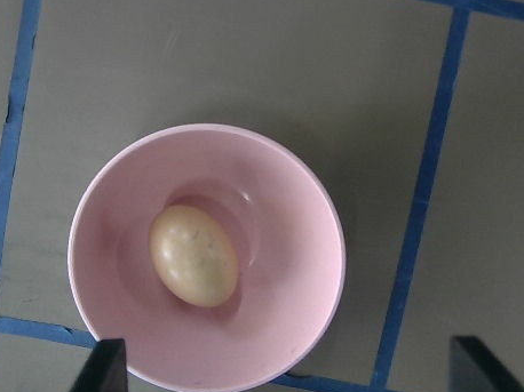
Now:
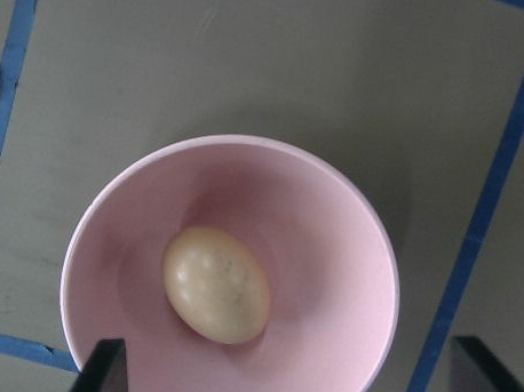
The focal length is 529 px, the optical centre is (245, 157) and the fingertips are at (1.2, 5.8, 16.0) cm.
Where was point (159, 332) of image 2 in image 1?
[155, 303]
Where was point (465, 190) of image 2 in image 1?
[407, 159]
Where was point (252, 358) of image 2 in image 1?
[232, 319]
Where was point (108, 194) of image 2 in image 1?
[96, 186]
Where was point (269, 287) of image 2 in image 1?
[238, 255]
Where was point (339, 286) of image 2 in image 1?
[300, 249]
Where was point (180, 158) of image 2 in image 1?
[154, 147]
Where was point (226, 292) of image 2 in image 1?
[201, 261]
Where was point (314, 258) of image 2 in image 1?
[277, 228]
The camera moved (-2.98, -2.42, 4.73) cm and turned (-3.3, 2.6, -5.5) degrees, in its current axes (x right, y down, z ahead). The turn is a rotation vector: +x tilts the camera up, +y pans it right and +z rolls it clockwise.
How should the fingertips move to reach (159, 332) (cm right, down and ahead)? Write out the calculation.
Same point in image 1: (155, 303)
Lens distortion: small
Without the rotation = (155, 303) rotated by (3.3, -2.6, 5.5) degrees = (119, 262)
Disparity in y = 262 - 332 = -70 px
Pixels from centre = 262 - 157 = 105 px
Depth = (focal length · move down - pixels from centre · move ahead) / disparity = (529 · (-2.42) - 105 · 4.73) / (-70) = (-1280.18 - 496.65) / (-70) = -1776.83 / (-70) = 25.4 cm
Right of the camera = (x - centre x) · depth / focal length = (159 - 245) · 25.4 / 529 = -4.1 cm
Down from the camera = (y - centre y) · depth / focal length = (332 - 157) · 25.4 / 529 = 8.4 cm
From the fingertips = (right, down, depth) - fingertips = (-4.1, 8.4, 25.4) - (1.2, 5.8, 16.0) = (-5.3, 2.6, 9.4) cm
Between the fingers? no
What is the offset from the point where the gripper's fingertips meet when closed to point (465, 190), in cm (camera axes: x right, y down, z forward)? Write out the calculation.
Same point in image 1: (407, 159)
Lens distortion: small
Without the rotation = (407, 159) rotated by (3.3, -2.6, 5.5) degrees = (382, 143)
Disparity in x = 382 - 465 = -83 px
Pixels from centre = 382 - 245 = 137 px
Depth = (focal length · move right - pixels from centre · move ahead) / disparity = (529 · (-2.98) - 137 · 4.73) / (-83) = (-1576.42 - 648.01) / (-83) = -2224.43 / (-83) = 26.8 cm
Right of the camera = (x - centre x) · depth / focal length = (465 - 245) · 26.8 / 529 = 11.1 cm
Down from the camera = (y - centre y) · depth / focal length = (190 - 157) · 26.8 / 529 = 1.7 cm
From the fingertips = (right, down, depth) - fingertips = (11.1, 1.7, 26.8) - (1.2, 5.8, 16.0) = (9.9, -4.1, 10.8) cm
Between the fingers? no
